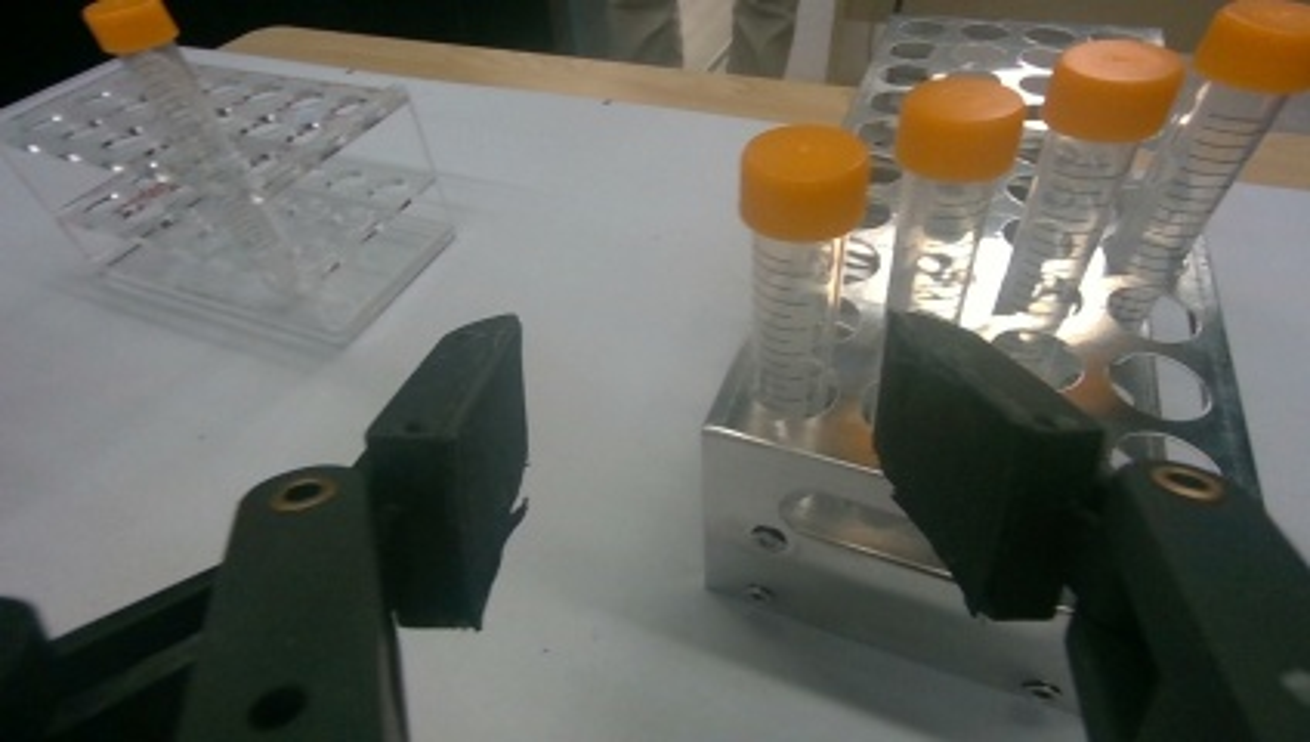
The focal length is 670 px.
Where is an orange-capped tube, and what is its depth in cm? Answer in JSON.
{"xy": [801, 162], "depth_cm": 10.6}
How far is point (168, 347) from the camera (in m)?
0.28
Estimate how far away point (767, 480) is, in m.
0.14
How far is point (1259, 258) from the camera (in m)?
0.28
